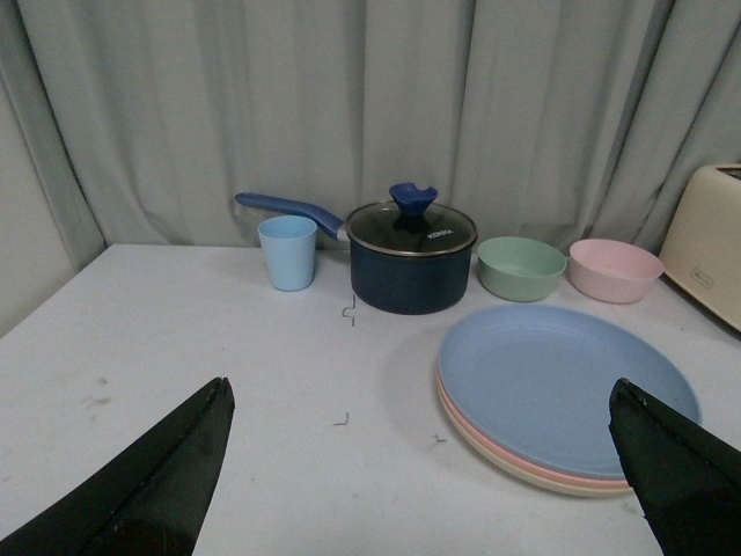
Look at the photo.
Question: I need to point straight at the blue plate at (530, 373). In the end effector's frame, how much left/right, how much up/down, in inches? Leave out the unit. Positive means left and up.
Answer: -6, -10

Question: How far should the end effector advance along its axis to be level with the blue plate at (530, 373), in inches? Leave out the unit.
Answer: 11

